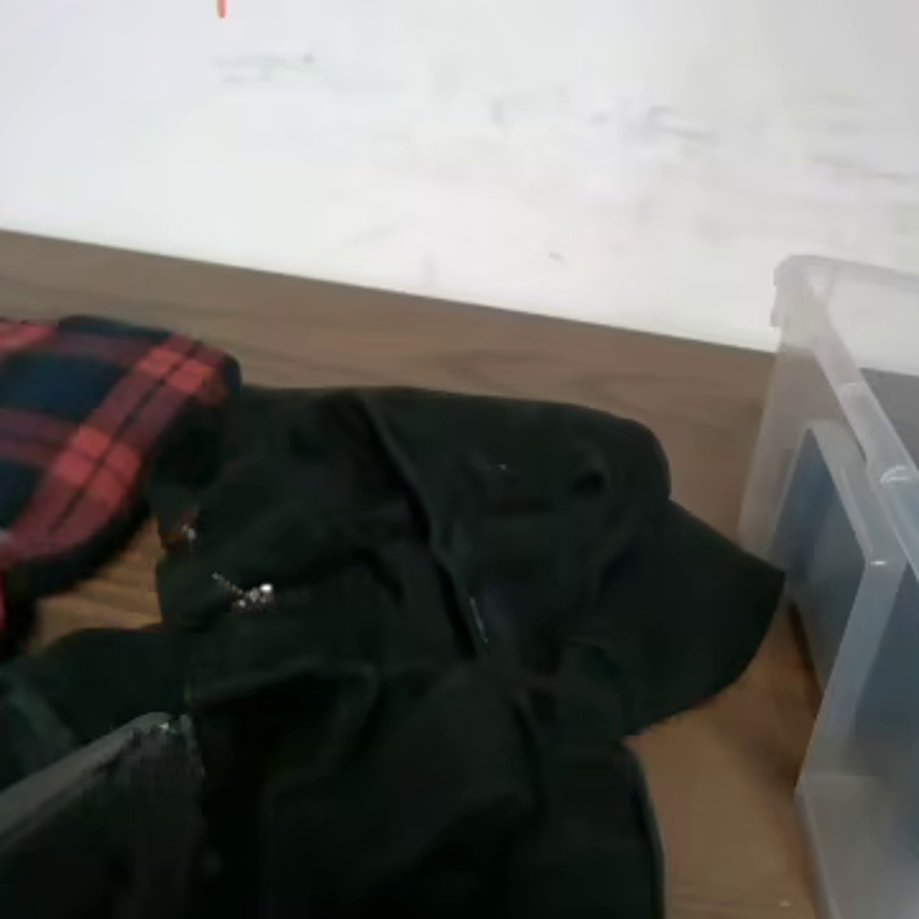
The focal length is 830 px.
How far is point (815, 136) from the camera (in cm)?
54.3
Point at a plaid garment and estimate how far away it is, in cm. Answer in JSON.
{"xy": [11, 417], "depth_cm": 32.0}
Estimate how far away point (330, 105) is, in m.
0.53
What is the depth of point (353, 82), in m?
0.53
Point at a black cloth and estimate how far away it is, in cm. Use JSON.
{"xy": [504, 611], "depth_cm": 25.2}
